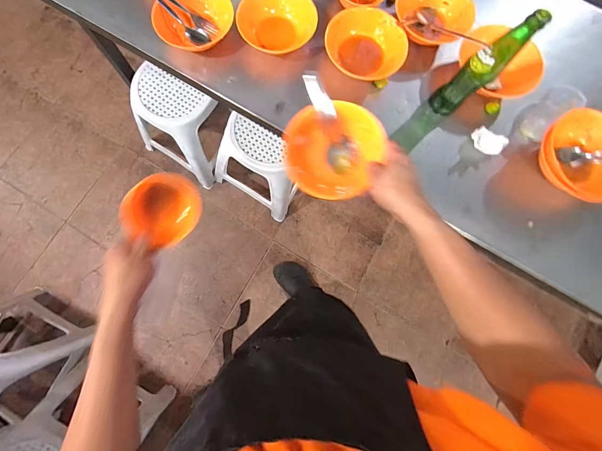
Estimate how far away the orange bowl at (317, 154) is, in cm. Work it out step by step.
Edge pixels: (283, 150), (387, 150)
Actual span ≈ 17.3 cm
Span in pixels = 387 - 283 = 104 px
Focal length ≈ 320 px
Depth = focal length * actual span / span in pixels = 320 * 17.3 / 104 = 53.2 cm
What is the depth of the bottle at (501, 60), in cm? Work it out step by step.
Edge pixels: (429, 107), (551, 15)
Actual span ≈ 25.5 cm
Span in pixels = sqrt((551 - 429)^2 + (107 - 15)^2) = 153 px
Depth = focal length * actual span / span in pixels = 320 * 25.5 / 153 = 53.3 cm
